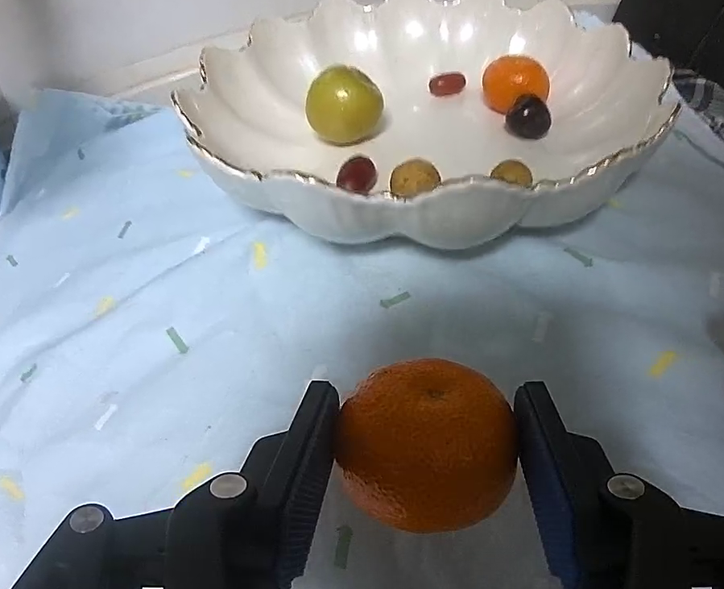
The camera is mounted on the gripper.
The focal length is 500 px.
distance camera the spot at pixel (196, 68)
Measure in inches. Approximately 14.0 inches
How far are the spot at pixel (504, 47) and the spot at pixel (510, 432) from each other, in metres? Approximately 0.320 metres
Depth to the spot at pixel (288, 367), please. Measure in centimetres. Approximately 20.2 centimetres
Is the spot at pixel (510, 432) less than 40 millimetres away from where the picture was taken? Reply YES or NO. NO
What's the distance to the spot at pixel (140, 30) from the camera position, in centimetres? Approximately 32.2 centimetres
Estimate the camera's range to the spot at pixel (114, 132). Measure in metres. Approximately 0.346 metres
